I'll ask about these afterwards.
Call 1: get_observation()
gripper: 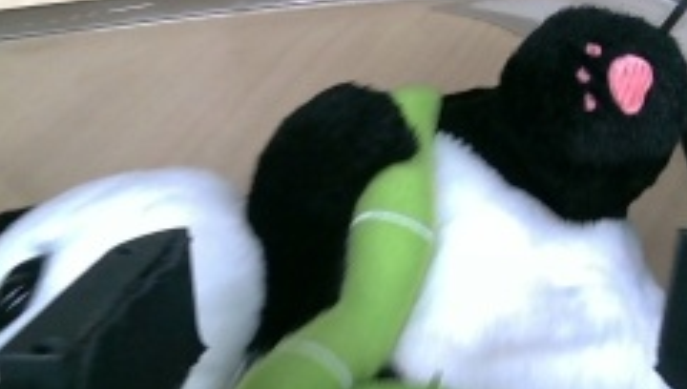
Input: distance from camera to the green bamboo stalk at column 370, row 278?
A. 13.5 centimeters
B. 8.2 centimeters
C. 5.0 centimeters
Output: A
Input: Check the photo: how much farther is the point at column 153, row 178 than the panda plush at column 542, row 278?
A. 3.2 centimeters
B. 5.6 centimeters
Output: A
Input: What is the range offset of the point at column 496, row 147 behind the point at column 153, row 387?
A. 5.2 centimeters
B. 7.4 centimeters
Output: B
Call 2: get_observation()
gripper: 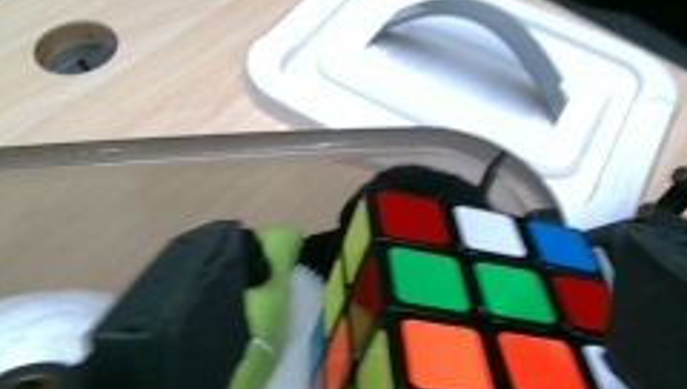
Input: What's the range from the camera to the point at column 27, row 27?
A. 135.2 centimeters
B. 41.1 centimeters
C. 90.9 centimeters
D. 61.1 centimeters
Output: B
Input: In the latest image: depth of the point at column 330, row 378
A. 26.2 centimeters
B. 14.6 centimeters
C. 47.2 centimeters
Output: B
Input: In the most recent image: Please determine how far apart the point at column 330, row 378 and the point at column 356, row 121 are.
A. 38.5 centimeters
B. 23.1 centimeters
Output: B
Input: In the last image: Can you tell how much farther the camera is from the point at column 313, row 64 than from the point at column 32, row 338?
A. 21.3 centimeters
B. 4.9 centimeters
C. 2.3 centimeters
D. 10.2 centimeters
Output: A
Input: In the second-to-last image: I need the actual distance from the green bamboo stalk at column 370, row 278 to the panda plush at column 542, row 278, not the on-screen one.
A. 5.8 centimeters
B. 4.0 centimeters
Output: B
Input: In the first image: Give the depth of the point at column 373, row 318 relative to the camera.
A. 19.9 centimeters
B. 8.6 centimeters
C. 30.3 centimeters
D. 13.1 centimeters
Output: D
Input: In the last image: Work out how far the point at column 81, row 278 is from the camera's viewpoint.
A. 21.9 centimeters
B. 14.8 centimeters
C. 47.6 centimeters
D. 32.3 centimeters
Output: A
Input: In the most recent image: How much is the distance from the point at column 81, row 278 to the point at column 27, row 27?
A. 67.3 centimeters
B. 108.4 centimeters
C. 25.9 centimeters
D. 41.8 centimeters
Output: C
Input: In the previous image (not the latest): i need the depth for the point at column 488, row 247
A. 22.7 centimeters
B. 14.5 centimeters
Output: B
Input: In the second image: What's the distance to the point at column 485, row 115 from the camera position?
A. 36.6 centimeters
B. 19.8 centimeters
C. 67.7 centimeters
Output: A
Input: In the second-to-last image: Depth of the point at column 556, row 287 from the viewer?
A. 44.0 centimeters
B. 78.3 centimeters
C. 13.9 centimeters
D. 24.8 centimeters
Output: C
